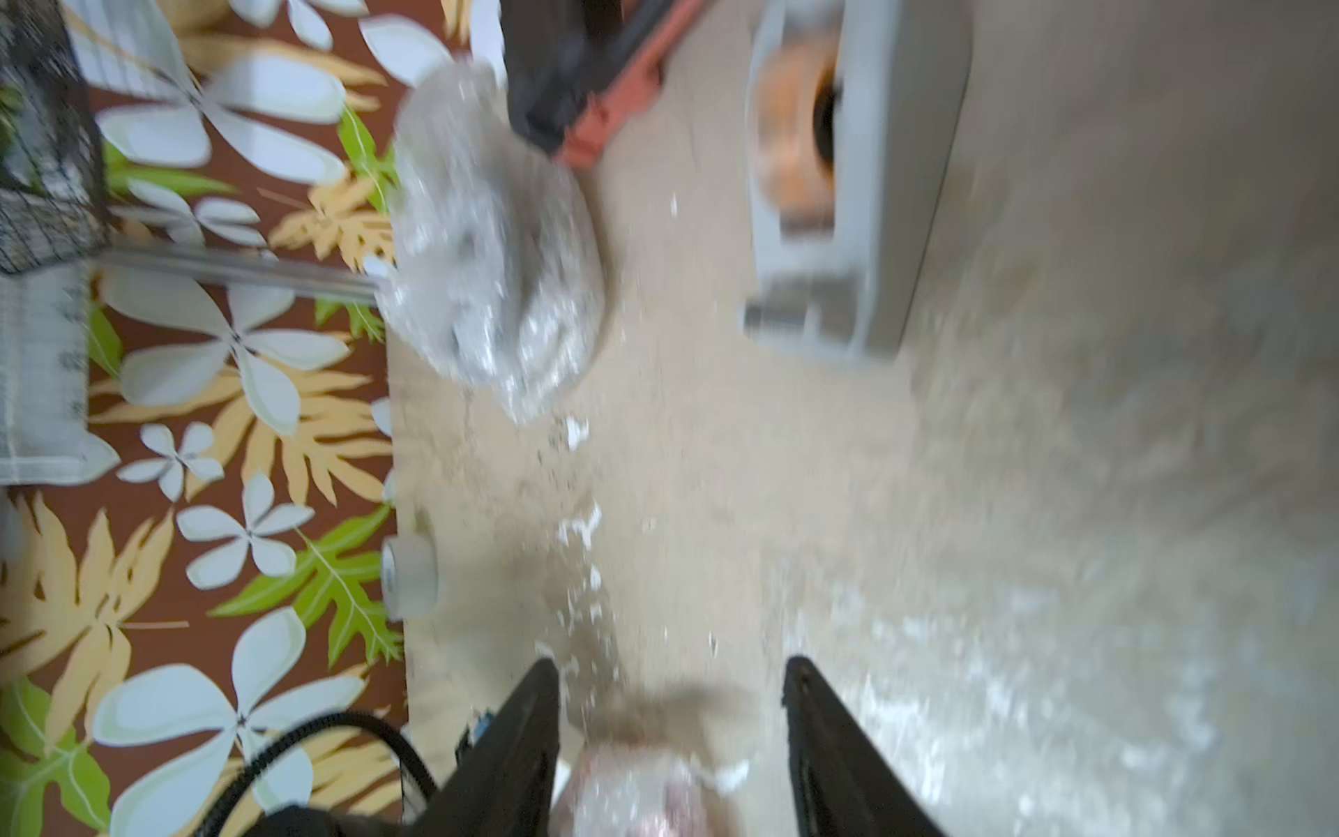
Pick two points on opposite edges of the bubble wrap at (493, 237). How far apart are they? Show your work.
Physical size ≈ 15.1 cm
Edges: (387, 323), (572, 175)
Apparent size = √((572 − 387)² + (323 − 175)²) = 237 px
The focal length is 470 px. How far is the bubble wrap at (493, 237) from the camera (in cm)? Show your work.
Distance from the camera = focal length × physical size / apparent size = 470 × 15.1 / 237 = 29.9 cm
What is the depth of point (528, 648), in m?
0.408
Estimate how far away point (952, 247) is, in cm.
16.2
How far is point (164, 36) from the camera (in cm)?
40.2
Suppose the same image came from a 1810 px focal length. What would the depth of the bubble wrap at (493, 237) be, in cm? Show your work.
Distance from the camera = focal length × physical size / apparent size = 1810 × 15.1 / 237 = 115.3 cm
